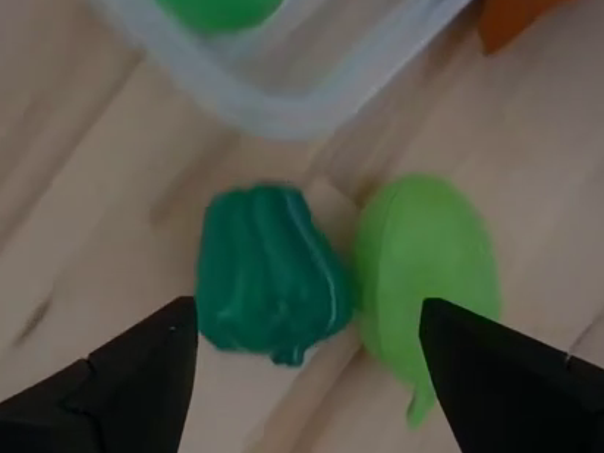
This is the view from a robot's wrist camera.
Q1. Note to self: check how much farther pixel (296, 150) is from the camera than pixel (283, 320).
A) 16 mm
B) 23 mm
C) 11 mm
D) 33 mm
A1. D) 33 mm

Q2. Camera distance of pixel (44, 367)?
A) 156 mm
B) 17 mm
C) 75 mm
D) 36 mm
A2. A) 156 mm

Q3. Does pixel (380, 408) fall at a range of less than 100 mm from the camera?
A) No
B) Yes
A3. A) No

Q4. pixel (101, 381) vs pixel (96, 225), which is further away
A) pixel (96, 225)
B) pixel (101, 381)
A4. A) pixel (96, 225)

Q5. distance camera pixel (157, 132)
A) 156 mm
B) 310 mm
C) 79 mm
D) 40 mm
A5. A) 156 mm

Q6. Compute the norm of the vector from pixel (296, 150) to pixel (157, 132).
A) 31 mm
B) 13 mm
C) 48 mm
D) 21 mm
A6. C) 48 mm

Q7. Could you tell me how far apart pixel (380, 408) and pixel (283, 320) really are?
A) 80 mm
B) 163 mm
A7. A) 80 mm

